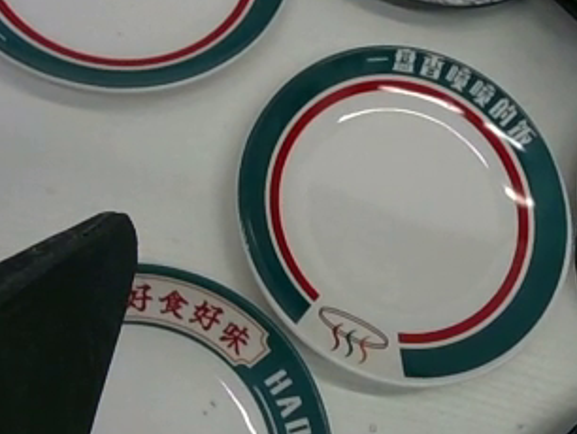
Input: At what distance from the camera does the spot at pixel (379, 163) appear? Measure in cm.
Output: 43.0 cm, roughly.
Input: At what distance from the camera does the spot at pixel (364, 102) appear? Measure in cm.
Output: 43.5 cm, roughly.
Input: At what distance from the camera does the spot at pixel (540, 295) appear? Measure in cm.
Output: 41.5 cm, roughly.
